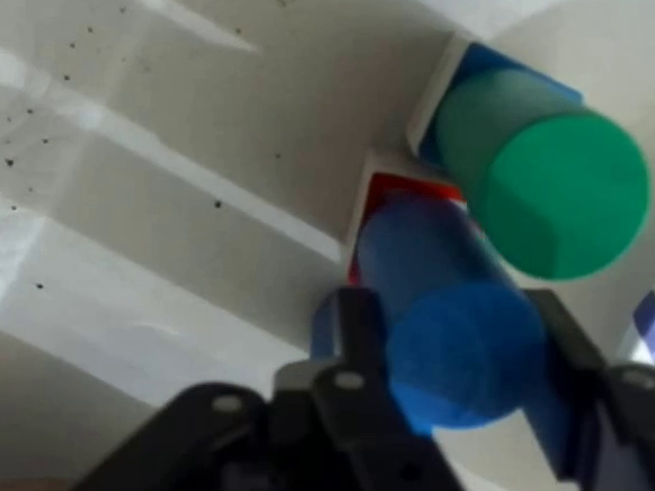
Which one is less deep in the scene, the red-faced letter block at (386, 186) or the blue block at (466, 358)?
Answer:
The blue block.
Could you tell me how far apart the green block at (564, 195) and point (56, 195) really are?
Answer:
14.9 centimetres.
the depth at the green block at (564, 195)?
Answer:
13.4 centimetres.
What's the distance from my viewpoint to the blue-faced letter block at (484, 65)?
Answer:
18.8 centimetres.
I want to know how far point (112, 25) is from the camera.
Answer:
21.5 centimetres.
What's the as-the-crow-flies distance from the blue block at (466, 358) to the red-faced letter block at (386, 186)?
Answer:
6.0 centimetres.
